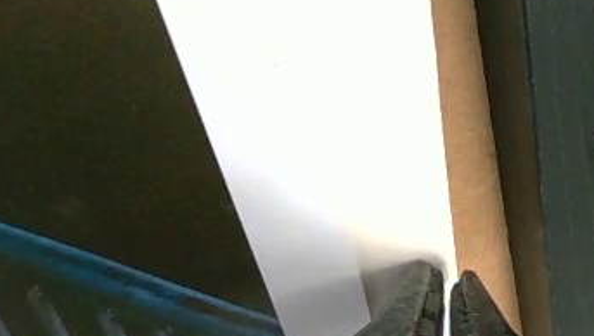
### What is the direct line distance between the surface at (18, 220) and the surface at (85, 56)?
2.3 cm.

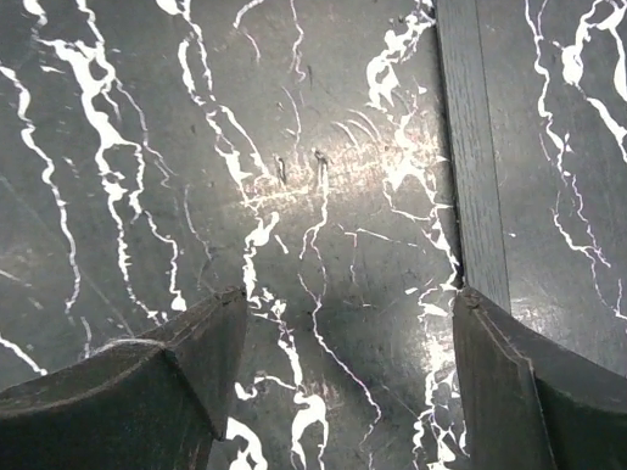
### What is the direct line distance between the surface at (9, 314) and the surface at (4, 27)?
15.3 cm.

